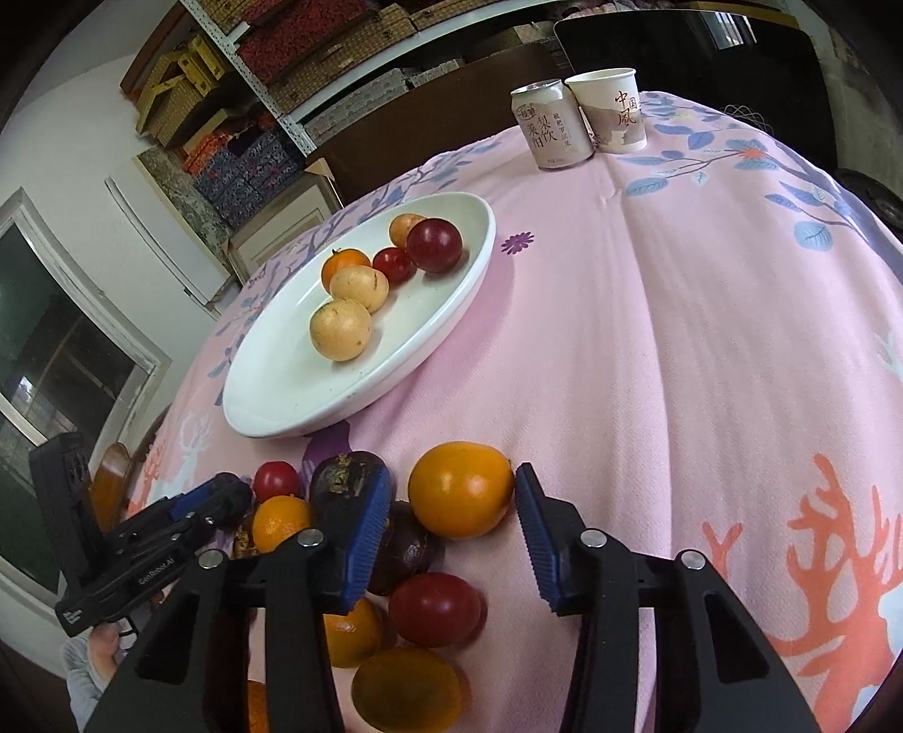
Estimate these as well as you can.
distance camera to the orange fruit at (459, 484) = 11.1 centimetres.
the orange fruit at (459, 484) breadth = 3.7 centimetres.
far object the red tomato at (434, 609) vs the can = The can.
